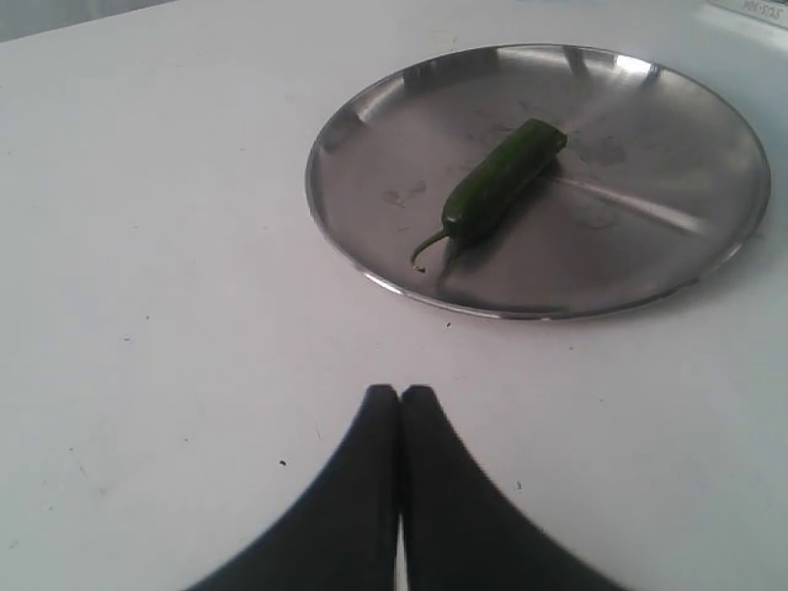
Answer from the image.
the plate at pixel [696, 148] along-axis offset from the fingertips	0.266 m
the chili at pixel [495, 187] along-axis offset from the fingertips	0.228 m
the chili at pixel [495, 187] lateral side vs the fingertips	right
